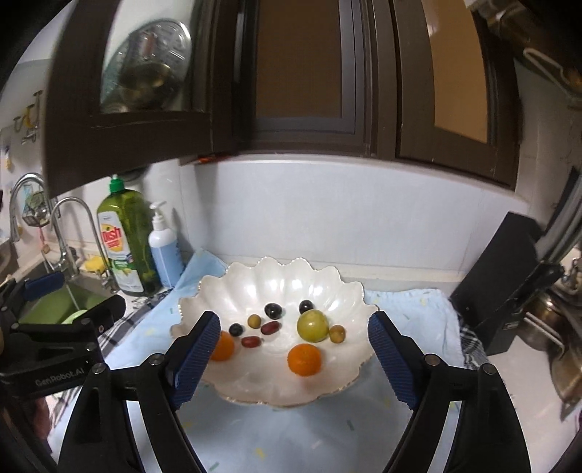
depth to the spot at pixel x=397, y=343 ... 3.3 inches
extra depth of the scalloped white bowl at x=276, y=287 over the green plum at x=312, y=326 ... 4.1 inches
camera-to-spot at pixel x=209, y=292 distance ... 14.0 inches
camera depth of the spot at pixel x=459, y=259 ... 15.2 inches
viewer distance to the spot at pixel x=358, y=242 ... 15.9 inches
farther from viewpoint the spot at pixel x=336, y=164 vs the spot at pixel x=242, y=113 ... the spot at pixel x=242, y=113
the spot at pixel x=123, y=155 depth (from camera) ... 7.5 inches
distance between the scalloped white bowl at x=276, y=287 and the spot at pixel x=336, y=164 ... 9.5 inches
